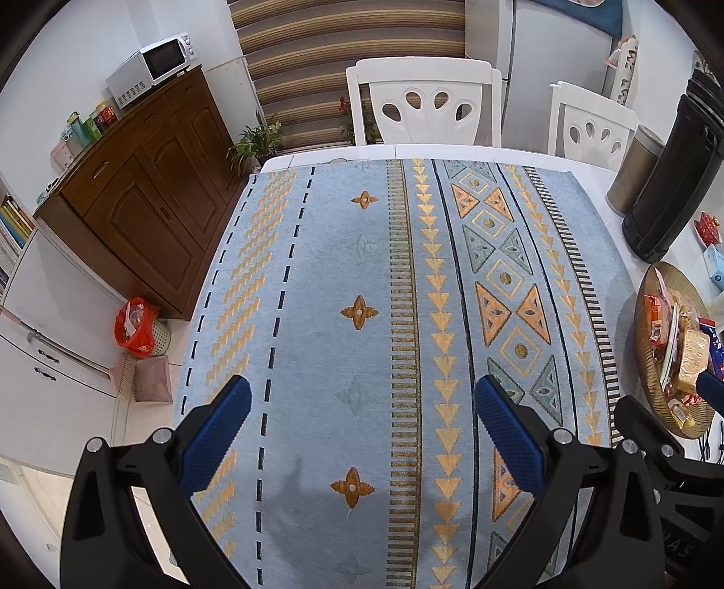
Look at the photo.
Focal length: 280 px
As the crow flies, the surface at 238,447 to the surface at 503,470 is 291 mm.
The surface at 488,163 sits 454 mm from the camera.
The actual distance between the surface at 150,364 and the surface at 488,163 is close to 1666 mm.
In the real scene, the surface at 341,382 and the surface at 567,300 are separated by 313 mm, point to point.
The camera sees the surface at 150,364 at a depth of 1158 mm.
Seen from the camera, the surface at 238,447 lies at a depth of 264 mm.
